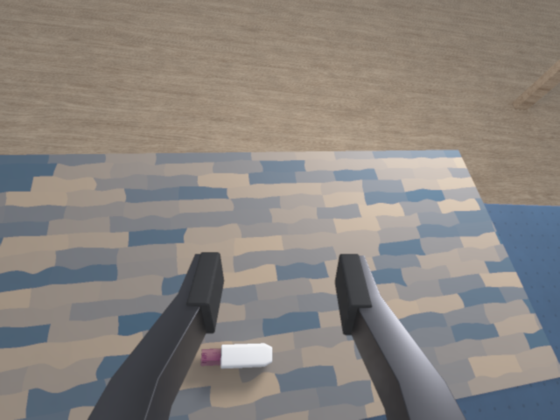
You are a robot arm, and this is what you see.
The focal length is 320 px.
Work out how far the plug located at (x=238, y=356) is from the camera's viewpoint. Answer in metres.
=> ~0.246 metres.
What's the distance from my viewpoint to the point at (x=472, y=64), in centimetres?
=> ~164.0 centimetres.
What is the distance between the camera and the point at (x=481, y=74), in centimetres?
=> ~161.2 centimetres.
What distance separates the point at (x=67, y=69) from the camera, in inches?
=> ~46.0 inches.
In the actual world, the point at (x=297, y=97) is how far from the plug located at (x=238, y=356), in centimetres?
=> ~121.3 centimetres.
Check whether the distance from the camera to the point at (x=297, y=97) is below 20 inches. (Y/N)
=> N.
